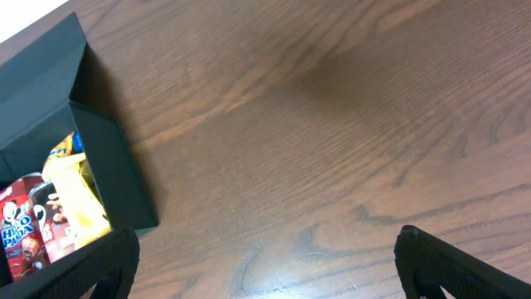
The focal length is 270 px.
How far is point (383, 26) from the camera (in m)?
0.339
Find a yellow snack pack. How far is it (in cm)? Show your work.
Pixel: (67, 171)
Edge pixels: (59, 198), (93, 182)
Size in the image = √((93 - 59)² + (198 - 182)²) = 38 px
Real size ≈ 4.3 cm
Distance = focal length · real size / size in the image = 270 · 4.3 / 38 = 30.6 cm
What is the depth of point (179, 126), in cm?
38.2
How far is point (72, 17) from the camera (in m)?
0.475
